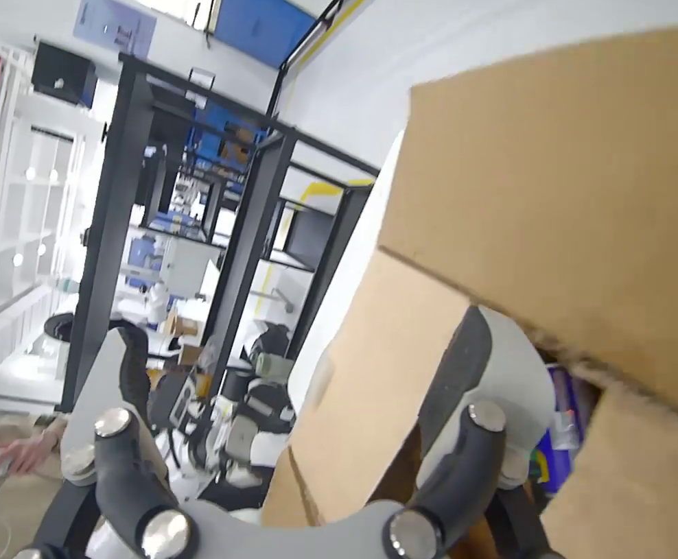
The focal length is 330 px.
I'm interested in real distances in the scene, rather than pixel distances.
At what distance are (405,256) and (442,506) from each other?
21.0 centimetres

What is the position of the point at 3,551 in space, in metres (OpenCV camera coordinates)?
(-0.688, 0.563, 0.551)

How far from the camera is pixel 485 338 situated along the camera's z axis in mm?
88

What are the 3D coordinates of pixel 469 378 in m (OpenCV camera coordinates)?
(0.032, 0.025, 0.084)

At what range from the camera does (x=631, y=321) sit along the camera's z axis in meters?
0.131

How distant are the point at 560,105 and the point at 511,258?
0.244 feet

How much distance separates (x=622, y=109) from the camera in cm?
13.5

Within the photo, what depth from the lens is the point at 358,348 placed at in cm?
29.1

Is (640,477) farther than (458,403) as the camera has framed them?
Yes

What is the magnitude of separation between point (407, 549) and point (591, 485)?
0.153 meters

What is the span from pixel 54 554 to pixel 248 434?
0.371 meters

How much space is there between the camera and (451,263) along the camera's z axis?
0.219 m

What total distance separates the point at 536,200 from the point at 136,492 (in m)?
0.192

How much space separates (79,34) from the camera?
114.34 inches

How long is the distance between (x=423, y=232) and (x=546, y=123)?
0.100 metres

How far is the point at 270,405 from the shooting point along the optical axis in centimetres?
42.0

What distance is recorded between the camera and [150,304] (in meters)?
1.476

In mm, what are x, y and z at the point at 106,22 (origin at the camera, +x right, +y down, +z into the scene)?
(-2229, -2483, 2940)

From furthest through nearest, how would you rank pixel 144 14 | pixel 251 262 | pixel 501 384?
pixel 144 14 > pixel 251 262 > pixel 501 384

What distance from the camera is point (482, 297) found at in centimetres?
19.7

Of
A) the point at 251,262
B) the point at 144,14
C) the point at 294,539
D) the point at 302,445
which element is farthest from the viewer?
the point at 144,14

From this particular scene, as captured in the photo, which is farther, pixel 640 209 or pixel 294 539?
pixel 640 209

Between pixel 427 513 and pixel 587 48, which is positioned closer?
pixel 427 513
